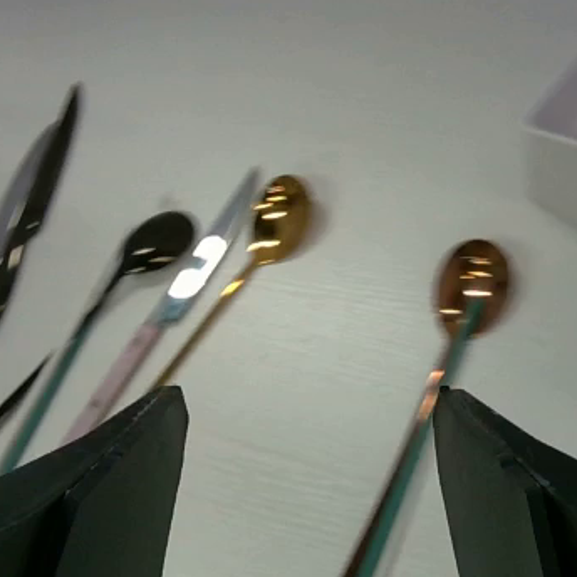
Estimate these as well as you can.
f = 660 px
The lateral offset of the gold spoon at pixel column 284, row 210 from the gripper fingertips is 1.5cm left.
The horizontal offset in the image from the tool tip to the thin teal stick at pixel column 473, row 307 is 8.9cm right.
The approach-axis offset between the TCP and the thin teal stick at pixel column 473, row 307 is 15.4cm.
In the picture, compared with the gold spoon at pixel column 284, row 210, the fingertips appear lower.
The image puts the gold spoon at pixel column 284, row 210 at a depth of 39.7cm.
